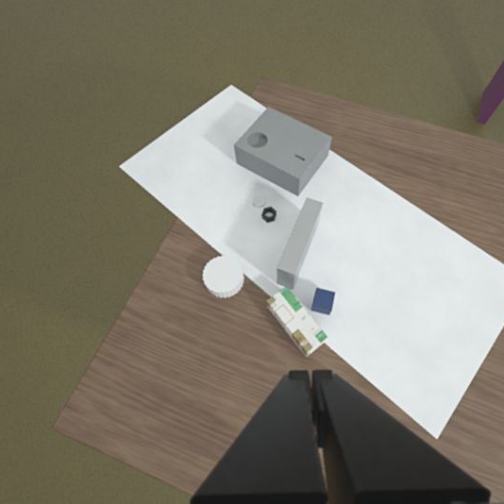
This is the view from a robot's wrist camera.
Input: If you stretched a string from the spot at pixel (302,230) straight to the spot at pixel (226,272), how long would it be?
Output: approximately 4.3 inches
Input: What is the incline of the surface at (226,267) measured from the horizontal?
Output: approximately 0 degrees
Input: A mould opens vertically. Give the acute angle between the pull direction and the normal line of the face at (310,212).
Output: approximately 0 degrees
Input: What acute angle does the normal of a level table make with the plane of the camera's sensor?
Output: approximately 65 degrees
